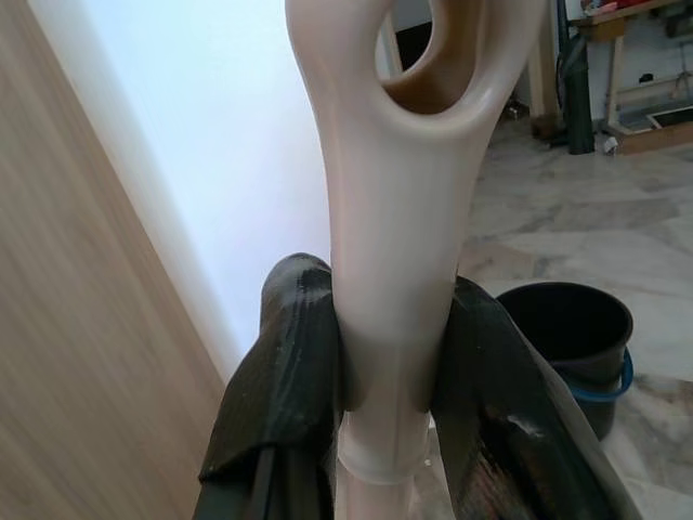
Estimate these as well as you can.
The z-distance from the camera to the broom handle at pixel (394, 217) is 6.2 cm.
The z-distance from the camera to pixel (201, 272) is 93.6 cm.
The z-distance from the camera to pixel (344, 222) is 6.5 cm.
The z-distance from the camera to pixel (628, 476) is 88.1 cm.
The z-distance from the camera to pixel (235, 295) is 94.7 cm.
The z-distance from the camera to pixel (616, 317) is 93.3 cm.
